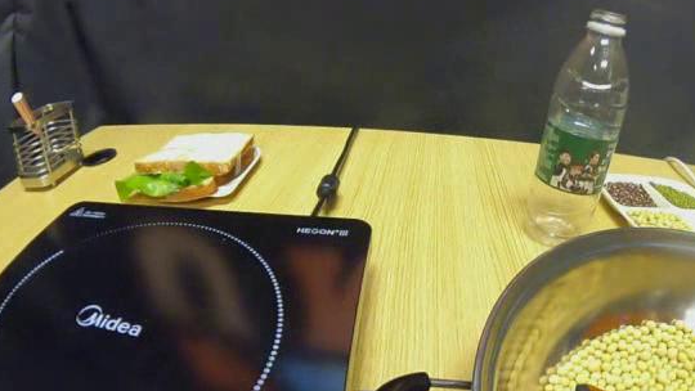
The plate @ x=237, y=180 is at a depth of 430 millimeters.
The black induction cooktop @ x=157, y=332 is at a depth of 189 millimeters.
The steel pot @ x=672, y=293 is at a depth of 208 millimeters.
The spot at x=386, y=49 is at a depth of 559 millimeters.
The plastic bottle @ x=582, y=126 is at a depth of 266 millimeters.
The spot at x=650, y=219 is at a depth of 313 millimeters.
